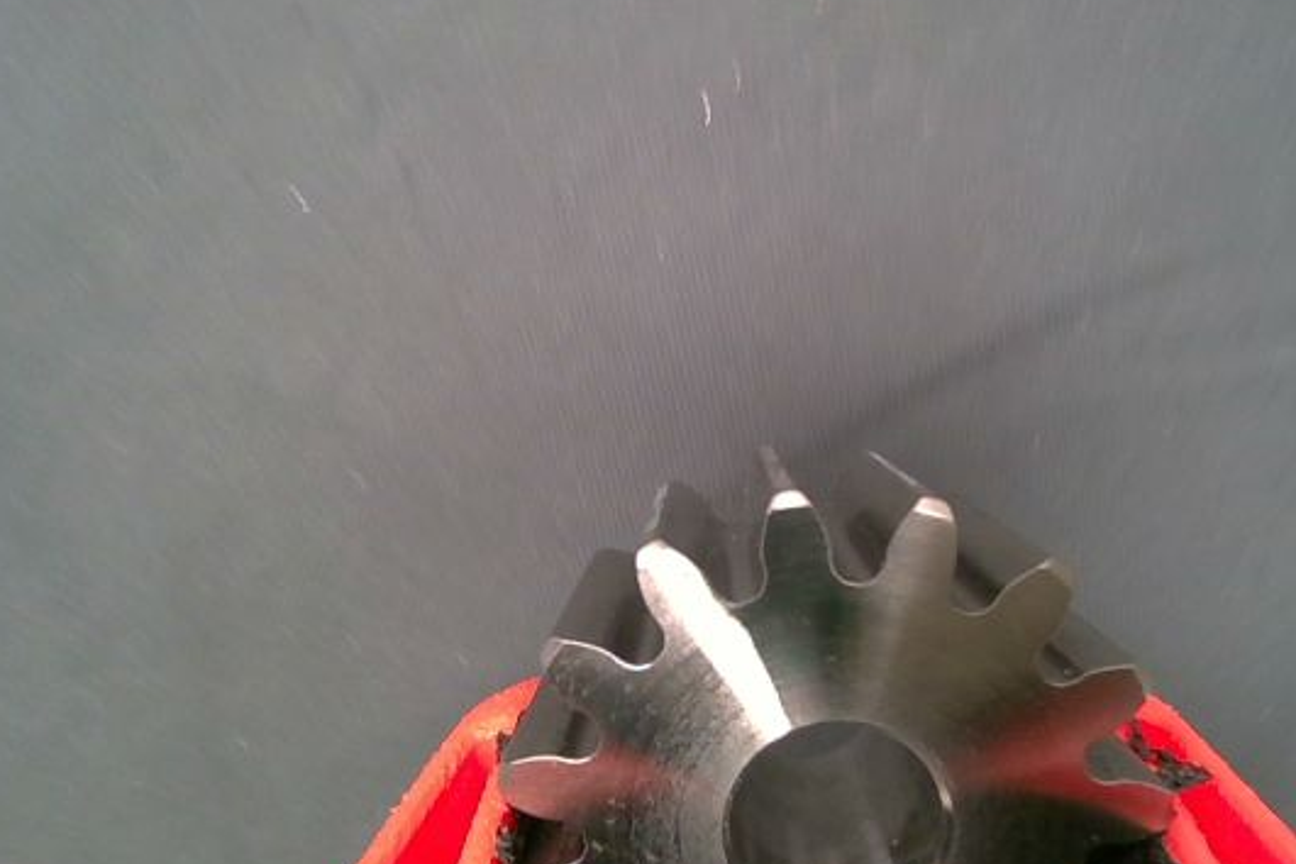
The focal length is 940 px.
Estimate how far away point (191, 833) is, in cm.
14.4
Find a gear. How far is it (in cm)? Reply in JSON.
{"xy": [877, 860], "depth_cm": 7.3}
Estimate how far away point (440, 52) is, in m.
0.127
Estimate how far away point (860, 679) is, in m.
0.068
